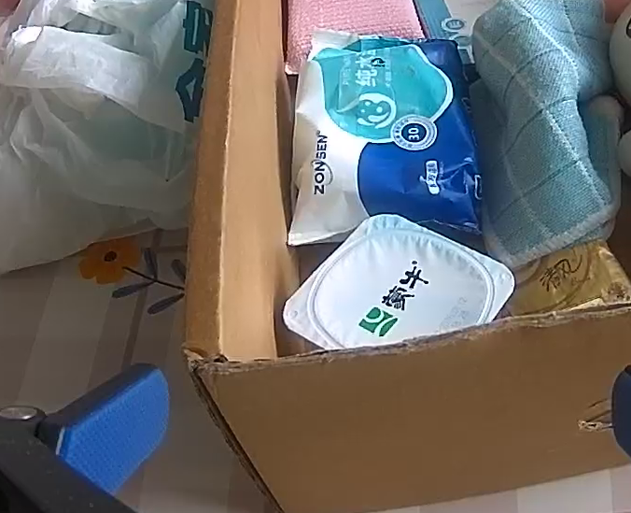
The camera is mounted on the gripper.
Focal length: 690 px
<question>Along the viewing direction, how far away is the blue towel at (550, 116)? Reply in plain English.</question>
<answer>Its depth is about 0.300 metres.</answer>
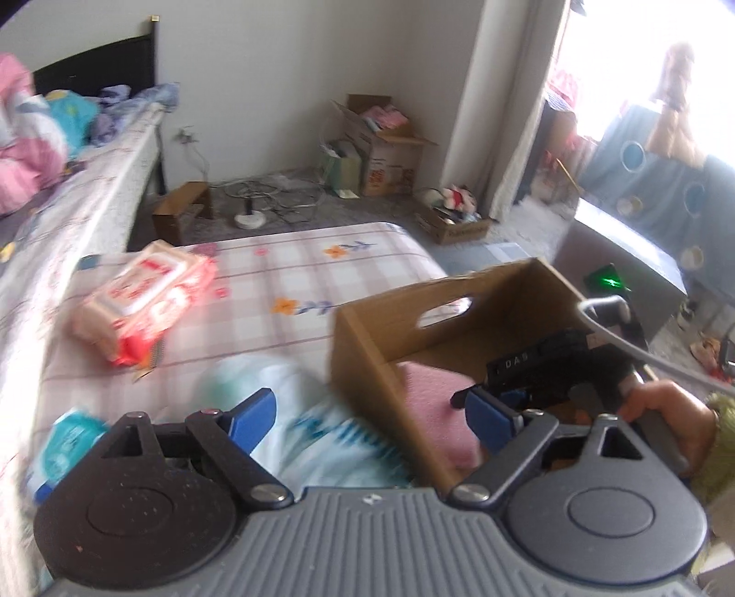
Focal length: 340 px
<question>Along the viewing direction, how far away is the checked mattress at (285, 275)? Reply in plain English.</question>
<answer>Its depth is about 0.489 metres.</answer>
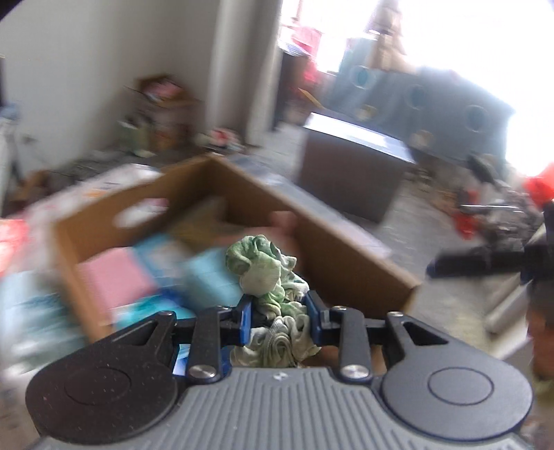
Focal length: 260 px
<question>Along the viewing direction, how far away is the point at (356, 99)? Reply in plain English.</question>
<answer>Its depth is about 2.065 metres.</answer>
